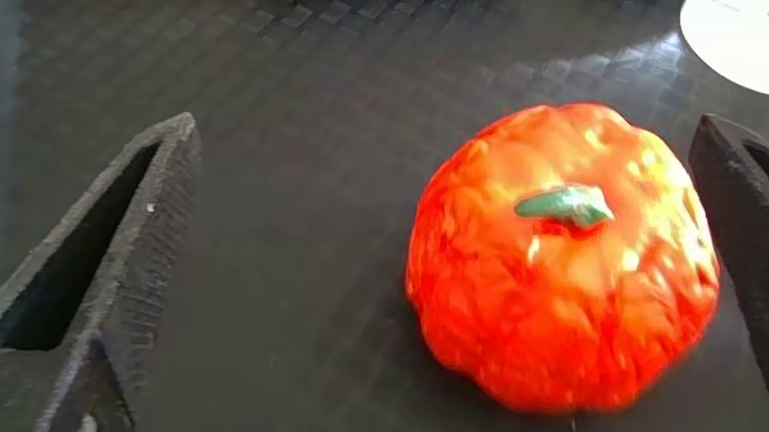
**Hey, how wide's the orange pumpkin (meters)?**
0.078 meters

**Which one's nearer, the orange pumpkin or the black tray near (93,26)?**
The orange pumpkin

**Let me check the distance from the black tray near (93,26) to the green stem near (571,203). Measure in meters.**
0.198 meters

